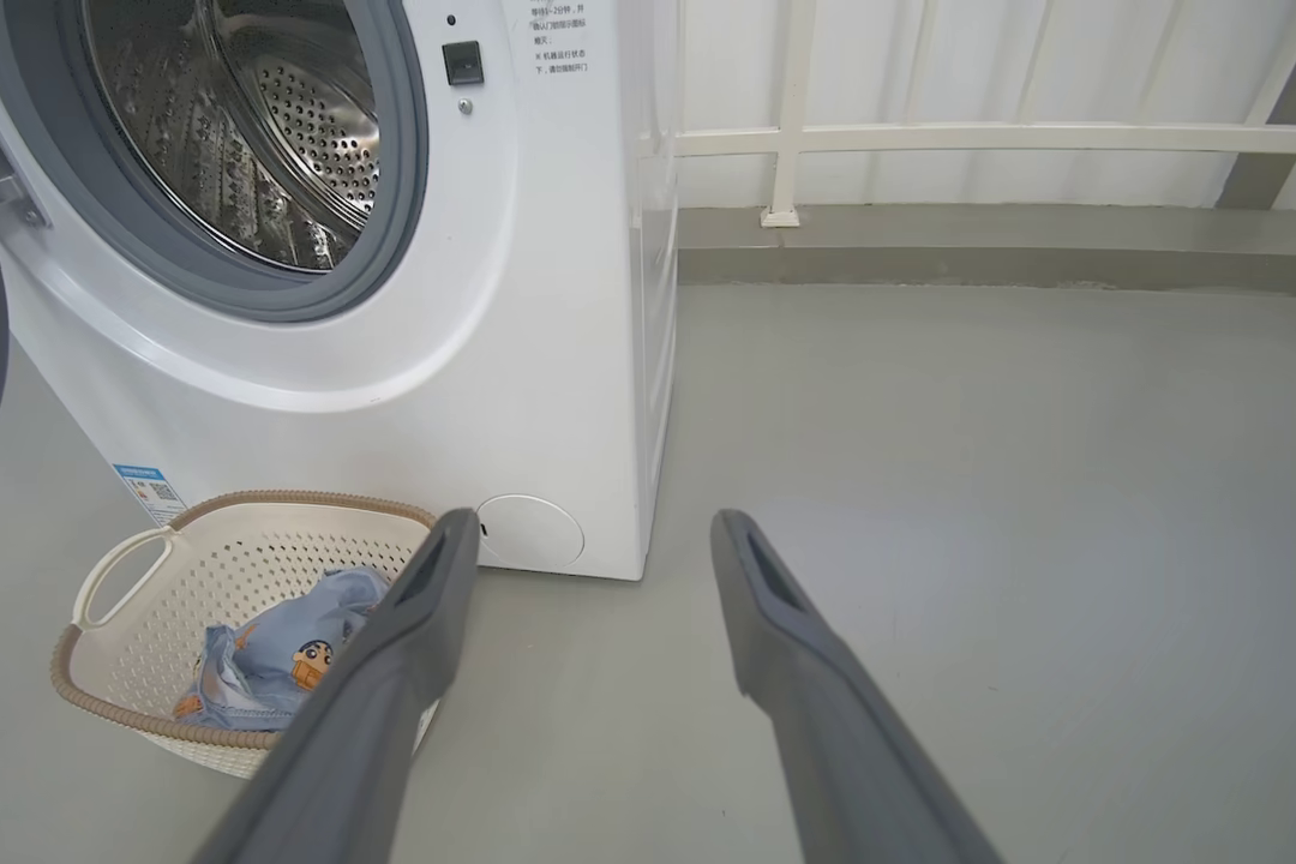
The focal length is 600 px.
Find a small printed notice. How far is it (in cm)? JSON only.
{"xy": [147, 481], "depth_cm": 63.2}
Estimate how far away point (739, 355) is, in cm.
91.0
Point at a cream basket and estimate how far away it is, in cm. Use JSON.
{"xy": [253, 544], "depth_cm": 57.6}
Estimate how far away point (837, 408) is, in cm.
77.8
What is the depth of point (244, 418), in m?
0.532
